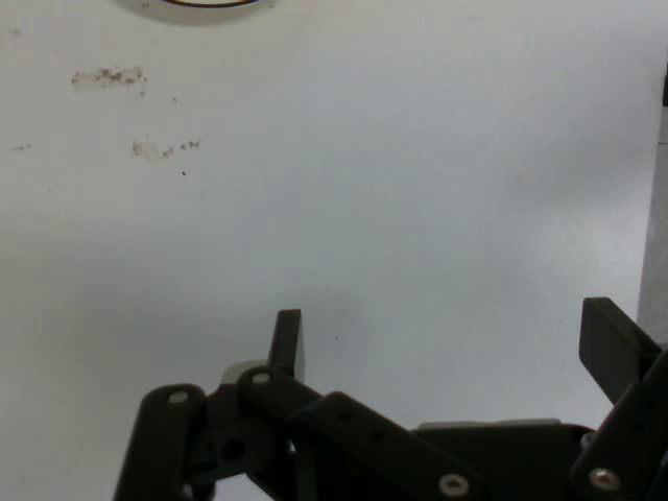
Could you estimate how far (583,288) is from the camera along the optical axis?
0.428m

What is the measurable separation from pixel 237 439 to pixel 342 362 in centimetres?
30.2

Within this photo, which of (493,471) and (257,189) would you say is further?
(257,189)

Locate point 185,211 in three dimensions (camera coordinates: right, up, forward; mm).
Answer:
(-97, 25, 412)

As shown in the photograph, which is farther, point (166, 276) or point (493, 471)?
point (166, 276)

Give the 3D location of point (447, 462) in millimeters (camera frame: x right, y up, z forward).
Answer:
(17, -33, 98)

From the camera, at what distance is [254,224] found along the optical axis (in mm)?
415

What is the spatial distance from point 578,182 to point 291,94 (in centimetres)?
19.8

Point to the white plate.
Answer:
(201, 2)

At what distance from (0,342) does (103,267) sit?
8.4 cm

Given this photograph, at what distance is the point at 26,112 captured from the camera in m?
0.403

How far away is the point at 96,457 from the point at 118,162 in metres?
0.197

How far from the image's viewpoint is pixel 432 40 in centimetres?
41.1

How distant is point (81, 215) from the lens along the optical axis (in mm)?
410

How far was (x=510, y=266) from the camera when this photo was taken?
425 millimetres

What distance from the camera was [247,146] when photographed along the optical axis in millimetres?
410

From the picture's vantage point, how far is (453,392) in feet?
1.410
